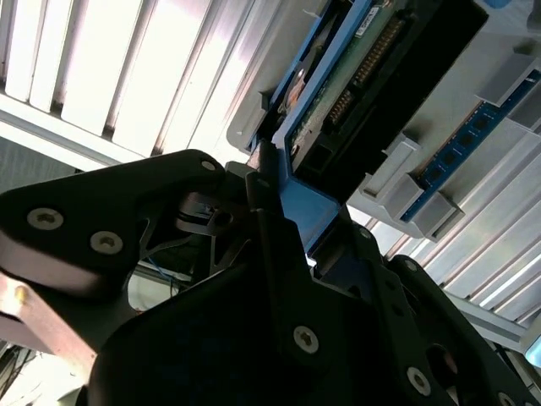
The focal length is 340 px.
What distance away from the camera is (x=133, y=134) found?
26.5 cm

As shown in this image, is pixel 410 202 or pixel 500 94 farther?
pixel 410 202

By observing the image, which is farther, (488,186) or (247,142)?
(488,186)

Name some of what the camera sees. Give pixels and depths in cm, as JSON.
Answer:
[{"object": "disk", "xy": [355, 76], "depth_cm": 11.0}]

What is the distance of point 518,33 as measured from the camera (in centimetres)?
22.7

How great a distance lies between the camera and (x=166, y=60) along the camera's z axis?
237 millimetres

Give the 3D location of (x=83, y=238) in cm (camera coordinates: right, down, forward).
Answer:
(-3.9, 0.8, 6.9)

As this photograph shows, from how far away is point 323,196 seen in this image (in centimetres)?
12.2

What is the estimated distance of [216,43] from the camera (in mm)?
232

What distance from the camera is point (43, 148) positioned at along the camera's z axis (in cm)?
26.8

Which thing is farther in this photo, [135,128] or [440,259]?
[440,259]

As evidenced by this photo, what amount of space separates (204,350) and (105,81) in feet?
0.79

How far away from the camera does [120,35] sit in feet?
0.75

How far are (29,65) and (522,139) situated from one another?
0.38 metres

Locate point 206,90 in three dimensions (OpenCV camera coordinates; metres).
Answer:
(-0.047, -0.082, 0.248)

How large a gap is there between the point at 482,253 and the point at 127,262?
1.182 feet

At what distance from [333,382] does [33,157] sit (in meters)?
1.41

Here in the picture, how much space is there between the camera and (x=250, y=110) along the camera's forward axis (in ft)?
0.82
